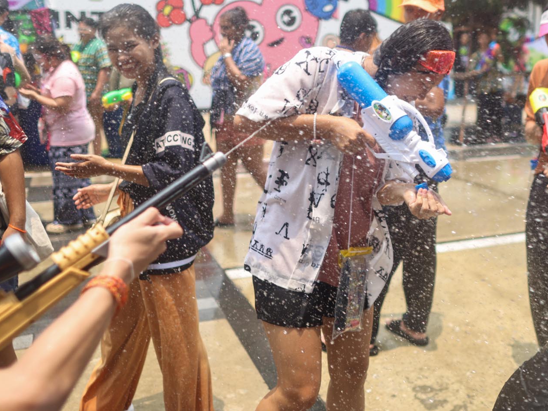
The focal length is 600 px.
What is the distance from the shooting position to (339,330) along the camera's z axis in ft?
6.42

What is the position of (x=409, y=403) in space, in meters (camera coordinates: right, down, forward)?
(0.66, 0.95, 2.88)

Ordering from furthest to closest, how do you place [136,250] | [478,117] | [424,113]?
[478,117], [424,113], [136,250]

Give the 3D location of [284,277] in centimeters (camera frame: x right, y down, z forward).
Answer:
(4, 23, 197)

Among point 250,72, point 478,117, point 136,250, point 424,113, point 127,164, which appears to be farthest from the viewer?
point 478,117

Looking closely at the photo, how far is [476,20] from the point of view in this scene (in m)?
9.98

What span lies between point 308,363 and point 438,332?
1.81 m

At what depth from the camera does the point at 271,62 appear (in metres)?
12.1

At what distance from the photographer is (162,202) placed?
123 centimetres

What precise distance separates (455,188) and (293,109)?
5.04m

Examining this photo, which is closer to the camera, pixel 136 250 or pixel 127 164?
pixel 136 250

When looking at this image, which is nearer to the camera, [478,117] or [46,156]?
[46,156]

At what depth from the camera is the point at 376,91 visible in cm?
186

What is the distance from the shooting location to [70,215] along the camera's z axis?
17.1 feet

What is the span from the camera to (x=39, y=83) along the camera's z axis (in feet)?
18.1

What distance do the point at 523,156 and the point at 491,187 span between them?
2.02 meters

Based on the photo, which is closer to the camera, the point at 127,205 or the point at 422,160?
the point at 422,160

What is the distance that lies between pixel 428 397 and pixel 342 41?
84.8 inches

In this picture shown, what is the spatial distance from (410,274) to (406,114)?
174 centimetres

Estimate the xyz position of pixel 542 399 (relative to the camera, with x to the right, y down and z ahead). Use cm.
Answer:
(67, 48, 145)

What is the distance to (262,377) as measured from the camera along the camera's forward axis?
3121 mm

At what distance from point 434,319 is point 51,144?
341 centimetres

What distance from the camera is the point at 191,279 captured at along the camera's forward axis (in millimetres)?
2482
